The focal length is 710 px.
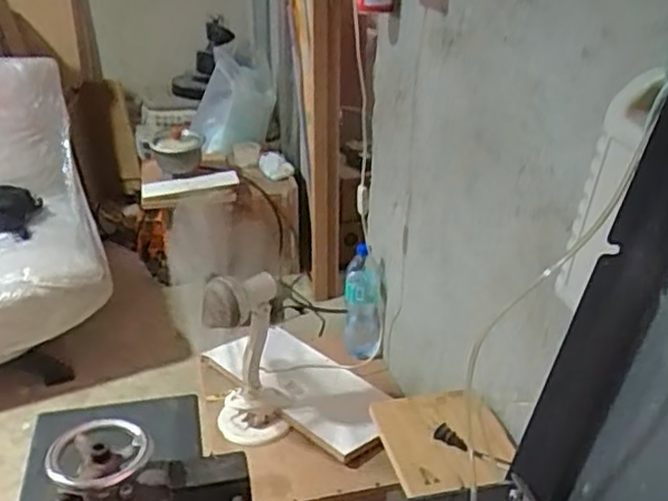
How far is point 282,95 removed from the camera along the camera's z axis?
102.92 inches

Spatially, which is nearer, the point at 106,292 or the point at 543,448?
the point at 543,448

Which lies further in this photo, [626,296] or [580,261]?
[580,261]

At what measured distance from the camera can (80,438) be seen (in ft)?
1.741

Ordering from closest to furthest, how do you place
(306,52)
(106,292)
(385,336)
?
(385,336) < (106,292) < (306,52)

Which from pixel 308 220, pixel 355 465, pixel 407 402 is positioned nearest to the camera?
pixel 407 402

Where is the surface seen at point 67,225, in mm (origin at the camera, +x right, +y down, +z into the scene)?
(-826, -78, 2213)

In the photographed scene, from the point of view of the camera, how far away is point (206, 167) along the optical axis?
8.598 feet

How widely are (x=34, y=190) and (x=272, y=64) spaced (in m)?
0.949

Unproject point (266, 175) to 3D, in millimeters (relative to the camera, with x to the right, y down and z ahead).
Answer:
(-249, -280, 2648)

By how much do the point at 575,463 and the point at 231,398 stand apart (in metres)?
0.966

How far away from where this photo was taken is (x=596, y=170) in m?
0.639

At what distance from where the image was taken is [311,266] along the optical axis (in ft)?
8.922

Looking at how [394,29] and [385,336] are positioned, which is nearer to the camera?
[394,29]

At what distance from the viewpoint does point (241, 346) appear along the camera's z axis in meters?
1.521

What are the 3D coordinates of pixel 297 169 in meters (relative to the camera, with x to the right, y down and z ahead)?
(-0.144, -0.316, 2.782)

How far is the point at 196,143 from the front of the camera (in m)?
2.555

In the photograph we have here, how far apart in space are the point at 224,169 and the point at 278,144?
340 mm

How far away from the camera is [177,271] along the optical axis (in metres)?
2.753

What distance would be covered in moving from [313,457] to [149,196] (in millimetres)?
1485

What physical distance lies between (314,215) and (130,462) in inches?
90.92

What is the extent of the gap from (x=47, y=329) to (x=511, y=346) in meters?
1.416

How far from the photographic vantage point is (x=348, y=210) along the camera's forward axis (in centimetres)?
268.1
